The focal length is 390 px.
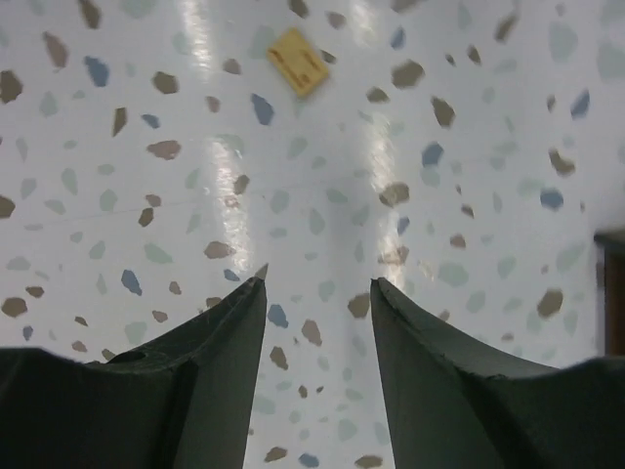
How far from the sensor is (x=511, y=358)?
7.4 centimetres

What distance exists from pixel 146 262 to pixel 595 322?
0.307 metres

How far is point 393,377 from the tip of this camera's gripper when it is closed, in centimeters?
5.3

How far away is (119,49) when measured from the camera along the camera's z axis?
0.227m

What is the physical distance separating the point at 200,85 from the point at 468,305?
8.74 inches

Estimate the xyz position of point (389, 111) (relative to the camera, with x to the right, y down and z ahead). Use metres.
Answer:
(0.042, -0.078, 0.231)

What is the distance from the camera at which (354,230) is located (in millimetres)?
249

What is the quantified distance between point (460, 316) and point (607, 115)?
15.2 cm

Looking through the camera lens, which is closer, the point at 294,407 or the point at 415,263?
the point at 415,263

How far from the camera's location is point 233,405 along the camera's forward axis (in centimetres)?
9.6

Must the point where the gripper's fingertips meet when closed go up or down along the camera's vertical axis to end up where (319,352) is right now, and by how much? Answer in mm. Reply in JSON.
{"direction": "down", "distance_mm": 60}

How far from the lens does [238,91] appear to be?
0.231 meters

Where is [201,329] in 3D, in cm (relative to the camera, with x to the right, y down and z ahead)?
(-2.9, 2.2, 9.2)

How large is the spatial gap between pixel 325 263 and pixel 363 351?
69mm

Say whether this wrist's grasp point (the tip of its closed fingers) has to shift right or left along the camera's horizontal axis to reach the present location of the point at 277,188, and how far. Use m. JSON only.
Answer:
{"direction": "left", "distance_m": 0.025}

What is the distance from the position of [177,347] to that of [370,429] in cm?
24.3

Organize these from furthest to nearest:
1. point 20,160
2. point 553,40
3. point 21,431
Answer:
point 20,160, point 553,40, point 21,431

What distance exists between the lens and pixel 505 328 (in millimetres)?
262

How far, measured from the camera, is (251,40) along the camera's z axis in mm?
224

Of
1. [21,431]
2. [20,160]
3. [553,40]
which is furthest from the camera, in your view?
[20,160]

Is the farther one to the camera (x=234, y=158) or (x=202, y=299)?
(x=202, y=299)

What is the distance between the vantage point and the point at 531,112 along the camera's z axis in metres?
0.229

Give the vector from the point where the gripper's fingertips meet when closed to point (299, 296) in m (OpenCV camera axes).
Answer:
(-0.013, 0.020, 0.111)

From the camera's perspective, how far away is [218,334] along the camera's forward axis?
0.294 ft

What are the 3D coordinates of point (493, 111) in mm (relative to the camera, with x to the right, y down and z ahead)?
(104, -77, 230)

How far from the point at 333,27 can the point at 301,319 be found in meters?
0.183

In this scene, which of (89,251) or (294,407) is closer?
(89,251)
